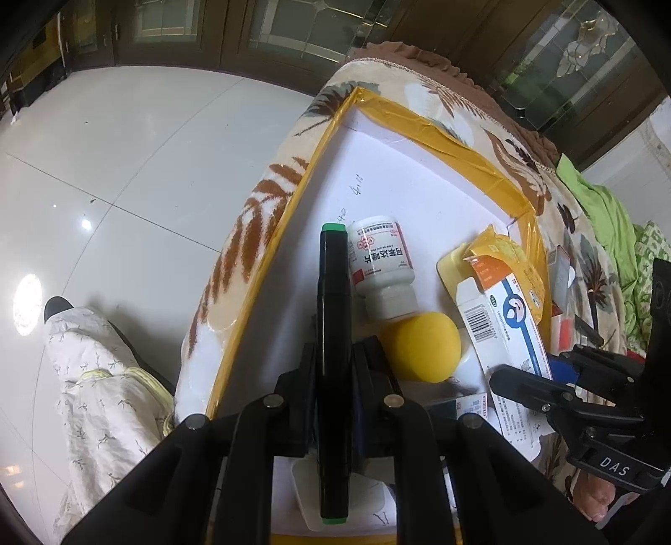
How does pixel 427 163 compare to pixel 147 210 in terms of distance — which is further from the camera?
pixel 147 210

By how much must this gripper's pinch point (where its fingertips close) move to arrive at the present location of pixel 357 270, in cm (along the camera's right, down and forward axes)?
(1.3, -4.1, 0.4)

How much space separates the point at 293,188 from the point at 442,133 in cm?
13.8

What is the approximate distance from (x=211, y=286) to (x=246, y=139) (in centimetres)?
73.4

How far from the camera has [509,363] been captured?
0.384 ft

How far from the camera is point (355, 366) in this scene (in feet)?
0.327

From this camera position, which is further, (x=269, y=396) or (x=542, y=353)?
(x=542, y=353)

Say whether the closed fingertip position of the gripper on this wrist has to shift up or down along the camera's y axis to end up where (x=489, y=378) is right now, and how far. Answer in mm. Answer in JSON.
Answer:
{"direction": "down", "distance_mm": 23}

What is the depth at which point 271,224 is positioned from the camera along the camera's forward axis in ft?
0.545

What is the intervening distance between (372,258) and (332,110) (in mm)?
192

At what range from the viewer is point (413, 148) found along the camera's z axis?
0.203 metres

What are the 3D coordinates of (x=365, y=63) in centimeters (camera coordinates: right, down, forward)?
(5.3, -35.7, 30.3)

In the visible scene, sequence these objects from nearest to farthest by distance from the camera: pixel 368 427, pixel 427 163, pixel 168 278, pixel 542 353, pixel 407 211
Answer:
pixel 368 427, pixel 542 353, pixel 407 211, pixel 427 163, pixel 168 278

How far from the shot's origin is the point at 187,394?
0.433ft

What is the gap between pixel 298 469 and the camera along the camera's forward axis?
0.311 ft

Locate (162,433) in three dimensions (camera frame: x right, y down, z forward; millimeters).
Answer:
(-127, 112, 137)

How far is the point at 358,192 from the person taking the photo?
17.8cm

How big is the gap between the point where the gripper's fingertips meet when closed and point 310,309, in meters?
0.027

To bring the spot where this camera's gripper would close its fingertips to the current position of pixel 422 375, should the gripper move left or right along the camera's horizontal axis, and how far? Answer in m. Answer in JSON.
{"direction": "right", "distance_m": 0.046}

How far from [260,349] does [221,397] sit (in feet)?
0.145

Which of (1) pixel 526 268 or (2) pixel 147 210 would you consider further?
(2) pixel 147 210

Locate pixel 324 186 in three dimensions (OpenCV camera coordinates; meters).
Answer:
(-0.006, -0.067, 0.170)

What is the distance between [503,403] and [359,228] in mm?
142

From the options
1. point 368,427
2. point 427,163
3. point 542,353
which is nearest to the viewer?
point 368,427

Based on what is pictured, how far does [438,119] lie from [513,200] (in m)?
0.145

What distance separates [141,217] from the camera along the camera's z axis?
0.523m

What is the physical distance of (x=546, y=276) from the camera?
0.182 metres
